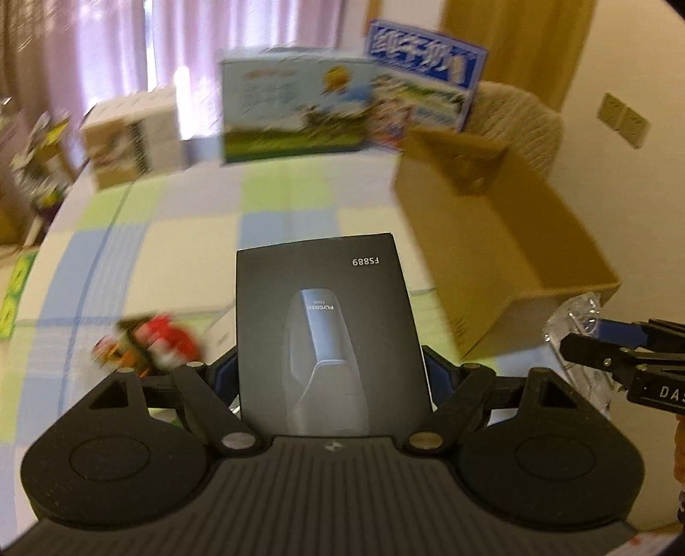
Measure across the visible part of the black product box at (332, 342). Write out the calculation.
Real size ≈ 7.3 cm
Edges: (238, 350), (417, 336)
Size in pixels = √((417 − 238)² + (350 − 336)²) = 180 px
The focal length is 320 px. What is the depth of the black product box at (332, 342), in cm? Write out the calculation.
Depth = focal length × real size ÷ size in pixels = 320 × 7.3 ÷ 180 = 13.0 cm
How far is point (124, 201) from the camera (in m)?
0.447
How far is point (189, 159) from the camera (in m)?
0.544
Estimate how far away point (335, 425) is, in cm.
10.9
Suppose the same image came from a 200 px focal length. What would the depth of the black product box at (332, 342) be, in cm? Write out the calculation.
Depth = focal length × real size ÷ size in pixels = 200 × 7.3 ÷ 180 = 8.1 cm
